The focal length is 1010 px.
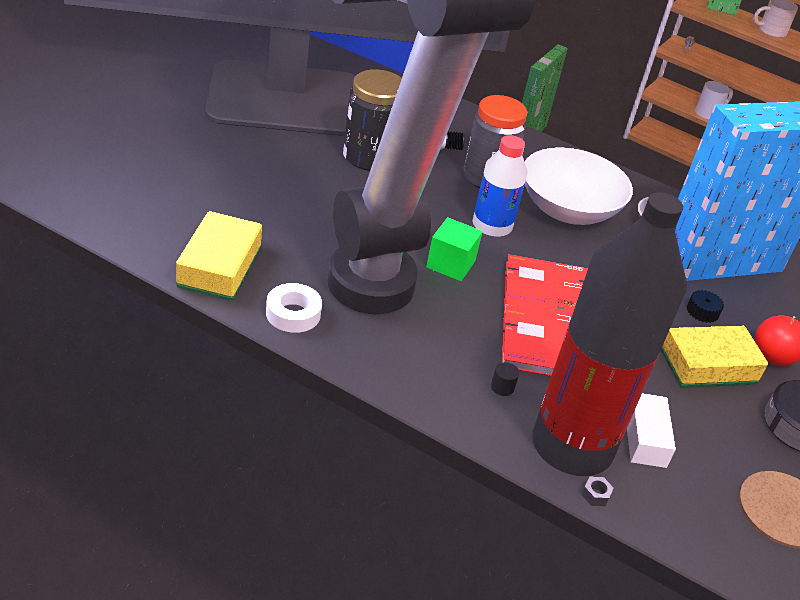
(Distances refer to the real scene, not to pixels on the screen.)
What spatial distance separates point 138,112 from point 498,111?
1.642 feet

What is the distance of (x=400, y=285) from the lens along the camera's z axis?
3.793 feet

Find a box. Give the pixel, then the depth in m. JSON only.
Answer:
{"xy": [651, 432], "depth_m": 1.043}

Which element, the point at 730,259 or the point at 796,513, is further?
the point at 730,259

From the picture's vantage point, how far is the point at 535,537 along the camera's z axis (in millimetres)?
1908

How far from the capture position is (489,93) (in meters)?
3.153

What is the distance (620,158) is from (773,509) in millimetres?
2065

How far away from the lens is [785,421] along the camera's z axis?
108.5 centimetres

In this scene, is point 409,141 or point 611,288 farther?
point 409,141

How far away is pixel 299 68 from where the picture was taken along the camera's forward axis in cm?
146.4

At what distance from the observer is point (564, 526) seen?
1.004 metres

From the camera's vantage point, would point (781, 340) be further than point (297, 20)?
No

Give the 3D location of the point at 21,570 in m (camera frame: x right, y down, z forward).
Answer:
(-0.638, 0.456, 1.708)

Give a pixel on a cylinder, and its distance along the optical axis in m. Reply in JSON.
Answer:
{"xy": [505, 379], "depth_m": 1.080}

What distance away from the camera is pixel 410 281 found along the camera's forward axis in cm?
116.5

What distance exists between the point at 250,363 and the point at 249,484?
319 millimetres

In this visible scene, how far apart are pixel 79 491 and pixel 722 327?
1.208m

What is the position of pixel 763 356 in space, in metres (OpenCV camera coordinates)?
(0.413, 0.064, 1.151)

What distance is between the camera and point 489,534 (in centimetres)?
189.8
